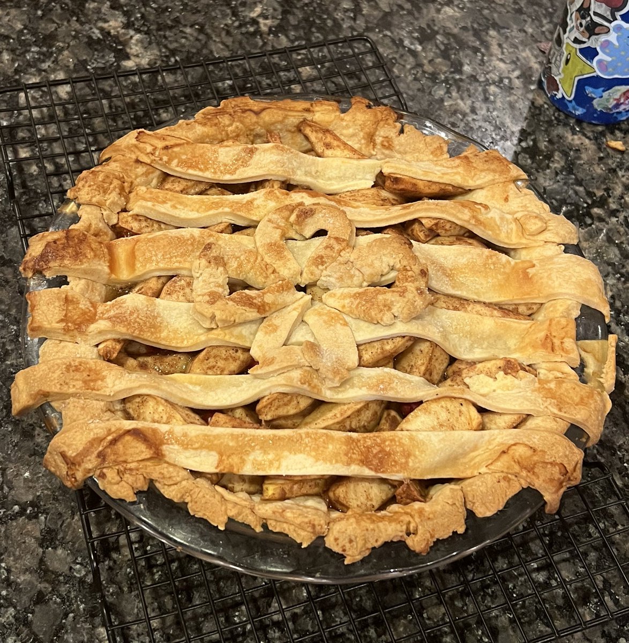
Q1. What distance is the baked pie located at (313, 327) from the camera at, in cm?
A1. Its depth is about 43.3 centimetres.

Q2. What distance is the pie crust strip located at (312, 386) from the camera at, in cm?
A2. Its depth is about 41.3 centimetres.

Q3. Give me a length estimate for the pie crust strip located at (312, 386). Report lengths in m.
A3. Estimated 0.243 metres.

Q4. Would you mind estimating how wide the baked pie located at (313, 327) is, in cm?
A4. Something like 25.2 centimetres.

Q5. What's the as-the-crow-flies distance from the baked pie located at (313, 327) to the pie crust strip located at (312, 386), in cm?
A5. That's roughly 3.1 centimetres.

